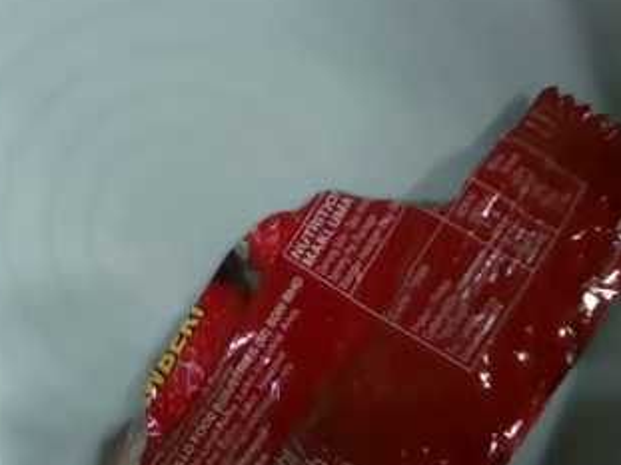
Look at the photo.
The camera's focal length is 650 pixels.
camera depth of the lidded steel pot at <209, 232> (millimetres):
not in view
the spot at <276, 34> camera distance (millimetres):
110
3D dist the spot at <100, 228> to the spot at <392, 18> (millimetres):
60
